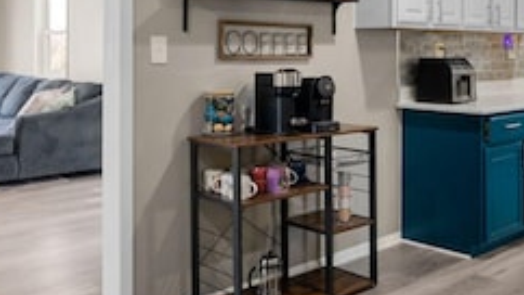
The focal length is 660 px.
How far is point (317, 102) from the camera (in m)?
3.451
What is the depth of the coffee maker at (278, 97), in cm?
329.7
